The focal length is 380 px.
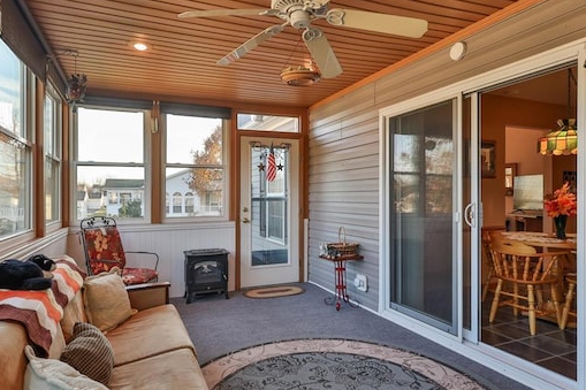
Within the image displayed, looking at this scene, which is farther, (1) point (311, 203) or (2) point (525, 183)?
(2) point (525, 183)

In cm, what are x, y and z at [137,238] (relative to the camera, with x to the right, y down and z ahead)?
(-193, 54, 467)

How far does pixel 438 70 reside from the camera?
3.35m

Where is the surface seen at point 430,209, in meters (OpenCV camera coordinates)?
(1.24, 0.14, 3.48)

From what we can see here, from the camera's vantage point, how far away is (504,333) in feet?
11.3

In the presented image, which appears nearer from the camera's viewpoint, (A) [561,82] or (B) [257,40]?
(B) [257,40]

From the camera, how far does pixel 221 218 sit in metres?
5.22

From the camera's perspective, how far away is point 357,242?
446 cm

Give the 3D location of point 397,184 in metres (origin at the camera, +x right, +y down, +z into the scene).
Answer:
(1.05, -0.10, 3.88)

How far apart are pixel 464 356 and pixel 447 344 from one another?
19 centimetres

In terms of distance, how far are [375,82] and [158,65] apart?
227 cm

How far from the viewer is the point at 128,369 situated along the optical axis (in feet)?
6.27

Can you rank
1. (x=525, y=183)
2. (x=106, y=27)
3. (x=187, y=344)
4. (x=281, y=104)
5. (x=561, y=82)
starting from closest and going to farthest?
(x=187, y=344) → (x=106, y=27) → (x=561, y=82) → (x=281, y=104) → (x=525, y=183)

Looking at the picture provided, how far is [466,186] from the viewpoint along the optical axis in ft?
10.2

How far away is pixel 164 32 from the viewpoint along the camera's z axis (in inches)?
117

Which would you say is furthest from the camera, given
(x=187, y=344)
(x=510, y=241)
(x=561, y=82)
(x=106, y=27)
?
(x=561, y=82)

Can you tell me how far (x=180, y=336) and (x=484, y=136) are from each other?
426 cm

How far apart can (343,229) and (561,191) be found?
7.28 feet

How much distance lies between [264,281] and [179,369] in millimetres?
3481

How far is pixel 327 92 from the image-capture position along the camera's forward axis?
16.0 ft

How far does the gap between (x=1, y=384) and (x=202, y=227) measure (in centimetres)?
388

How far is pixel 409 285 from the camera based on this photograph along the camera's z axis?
12.3ft
